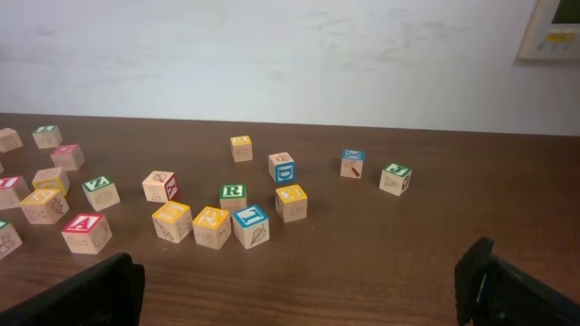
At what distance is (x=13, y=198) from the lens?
38.8 centimetres

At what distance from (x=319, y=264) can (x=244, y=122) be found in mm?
408

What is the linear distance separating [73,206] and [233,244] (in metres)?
0.23

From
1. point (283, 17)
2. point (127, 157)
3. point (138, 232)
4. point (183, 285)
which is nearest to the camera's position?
point (183, 285)

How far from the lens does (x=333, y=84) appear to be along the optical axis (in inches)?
23.75

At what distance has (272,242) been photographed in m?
0.34

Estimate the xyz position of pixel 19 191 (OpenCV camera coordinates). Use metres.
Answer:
(-0.357, 0.038, 0.394)

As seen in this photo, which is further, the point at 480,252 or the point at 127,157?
the point at 127,157

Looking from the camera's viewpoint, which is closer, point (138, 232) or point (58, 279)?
point (58, 279)

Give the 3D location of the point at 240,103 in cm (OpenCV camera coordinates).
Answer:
(-10.5, -12.5, 63.8)

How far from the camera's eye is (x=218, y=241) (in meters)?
0.33

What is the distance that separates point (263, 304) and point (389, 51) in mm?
489

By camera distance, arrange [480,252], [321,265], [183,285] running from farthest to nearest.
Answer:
[321,265] > [183,285] > [480,252]

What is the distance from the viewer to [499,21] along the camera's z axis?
52.7 centimetres

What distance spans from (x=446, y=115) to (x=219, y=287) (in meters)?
0.55

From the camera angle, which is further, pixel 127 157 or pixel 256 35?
pixel 256 35

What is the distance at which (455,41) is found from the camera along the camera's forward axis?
21.60 inches

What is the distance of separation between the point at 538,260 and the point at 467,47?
38.7 cm

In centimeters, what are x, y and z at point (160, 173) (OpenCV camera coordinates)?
(-17.4, 1.5, 40.7)

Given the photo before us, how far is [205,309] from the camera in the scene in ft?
0.89

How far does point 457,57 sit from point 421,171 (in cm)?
24.0

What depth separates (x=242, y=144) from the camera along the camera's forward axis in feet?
1.62

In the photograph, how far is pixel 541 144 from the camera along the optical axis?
0.58m
